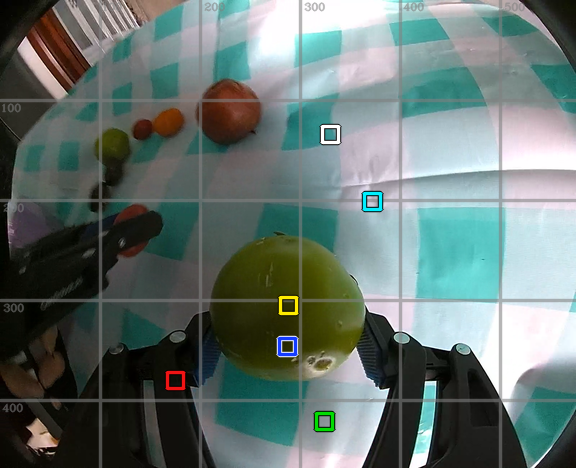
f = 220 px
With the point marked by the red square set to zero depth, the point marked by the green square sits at 4.3 cm.
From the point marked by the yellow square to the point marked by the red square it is 4.2 cm.
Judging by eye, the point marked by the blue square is 6.4 cm from the camera.
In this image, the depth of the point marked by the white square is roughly 14.4 cm.
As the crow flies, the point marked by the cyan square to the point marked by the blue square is 10.2 cm.
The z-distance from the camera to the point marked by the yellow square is 6.5 cm.
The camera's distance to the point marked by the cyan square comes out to 13.0 cm.
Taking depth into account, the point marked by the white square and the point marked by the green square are 18.4 cm apart.
